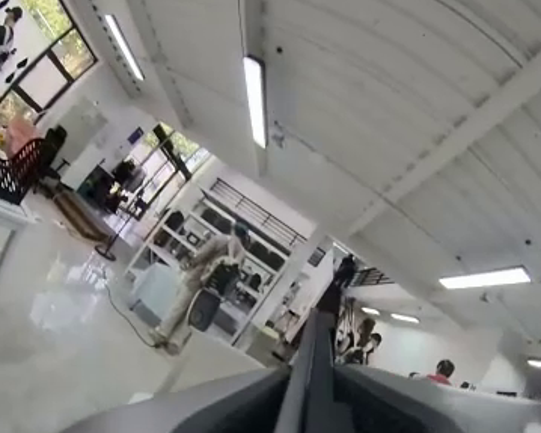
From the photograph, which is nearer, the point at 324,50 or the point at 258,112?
the point at 324,50

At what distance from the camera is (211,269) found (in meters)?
2.205

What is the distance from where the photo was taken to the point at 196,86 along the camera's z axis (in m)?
3.384

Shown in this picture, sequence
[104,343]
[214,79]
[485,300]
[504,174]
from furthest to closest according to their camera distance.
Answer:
[214,79] → [485,300] → [104,343] → [504,174]

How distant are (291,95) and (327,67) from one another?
63.0cm

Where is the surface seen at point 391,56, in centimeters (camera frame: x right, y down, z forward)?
(81.2, -119.1, 136.3)

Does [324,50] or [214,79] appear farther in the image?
[214,79]

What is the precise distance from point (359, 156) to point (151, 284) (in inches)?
109.18

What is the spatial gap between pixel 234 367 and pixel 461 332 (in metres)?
4.889

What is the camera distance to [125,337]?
1.915m

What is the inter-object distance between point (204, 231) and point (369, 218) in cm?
252.5

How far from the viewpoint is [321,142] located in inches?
105.98

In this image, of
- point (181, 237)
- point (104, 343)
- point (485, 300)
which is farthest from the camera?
point (181, 237)

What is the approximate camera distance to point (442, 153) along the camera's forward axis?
1.477m

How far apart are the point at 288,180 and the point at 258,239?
1255mm

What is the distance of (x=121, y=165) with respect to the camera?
17.602ft

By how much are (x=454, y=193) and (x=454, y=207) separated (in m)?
0.193

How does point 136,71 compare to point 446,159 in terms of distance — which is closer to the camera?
point 446,159

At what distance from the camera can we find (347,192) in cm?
313.2

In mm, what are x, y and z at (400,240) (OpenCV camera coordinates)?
(1974, 323, 3102)

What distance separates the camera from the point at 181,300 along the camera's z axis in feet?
7.048

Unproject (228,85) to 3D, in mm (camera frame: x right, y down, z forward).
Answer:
(-583, -1748, 2905)

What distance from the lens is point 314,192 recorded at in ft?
12.486
